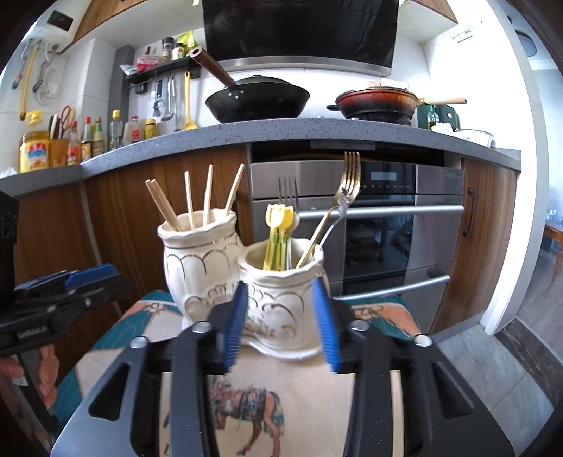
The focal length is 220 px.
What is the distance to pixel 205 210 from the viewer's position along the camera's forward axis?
23.9 centimetres

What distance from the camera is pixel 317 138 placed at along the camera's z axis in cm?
38.6

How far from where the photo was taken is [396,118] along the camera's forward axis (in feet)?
1.963

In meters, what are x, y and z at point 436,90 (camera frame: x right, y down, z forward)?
(0.901, -0.826, 0.806)

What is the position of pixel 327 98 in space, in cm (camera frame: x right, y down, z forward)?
(21.7, -63.6, 87.1)

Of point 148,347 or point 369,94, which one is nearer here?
point 148,347

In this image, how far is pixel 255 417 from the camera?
14.0cm

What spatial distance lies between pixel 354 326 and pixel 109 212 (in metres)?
0.591

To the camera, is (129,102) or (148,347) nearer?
(148,347)

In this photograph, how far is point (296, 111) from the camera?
64.1 cm

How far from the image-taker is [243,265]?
18.7 centimetres

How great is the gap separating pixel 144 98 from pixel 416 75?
1501mm

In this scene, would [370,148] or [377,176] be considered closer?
[377,176]

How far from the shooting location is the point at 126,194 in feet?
1.366

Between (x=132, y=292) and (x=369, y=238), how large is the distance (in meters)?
0.653

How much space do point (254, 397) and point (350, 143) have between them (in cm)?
57.4

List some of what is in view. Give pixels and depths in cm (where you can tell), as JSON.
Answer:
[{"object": "small vase", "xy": [282, 285], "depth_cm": 17.2}, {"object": "silver fork", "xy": [288, 191], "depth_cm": 44.0}, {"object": "black wok", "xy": [257, 102], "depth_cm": 54.7}, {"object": "steel oven", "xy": [387, 218]}, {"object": "gold fork", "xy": [350, 175]}, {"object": "red pan", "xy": [377, 102], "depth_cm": 56.0}]

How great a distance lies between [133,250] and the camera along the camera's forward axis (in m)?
0.459
